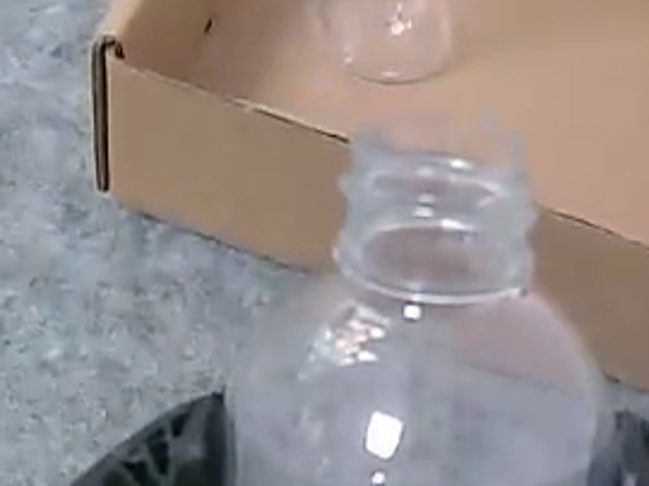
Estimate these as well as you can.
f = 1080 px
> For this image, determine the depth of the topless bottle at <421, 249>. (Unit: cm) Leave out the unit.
12.7
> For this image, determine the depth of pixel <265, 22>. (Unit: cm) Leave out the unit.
27.8
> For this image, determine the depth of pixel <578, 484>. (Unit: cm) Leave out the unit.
12.4
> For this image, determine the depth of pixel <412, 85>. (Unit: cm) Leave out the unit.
27.5
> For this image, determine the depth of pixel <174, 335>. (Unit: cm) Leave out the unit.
23.1
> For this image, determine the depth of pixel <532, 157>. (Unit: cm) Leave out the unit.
26.9
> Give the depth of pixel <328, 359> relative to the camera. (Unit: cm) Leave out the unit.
12.7
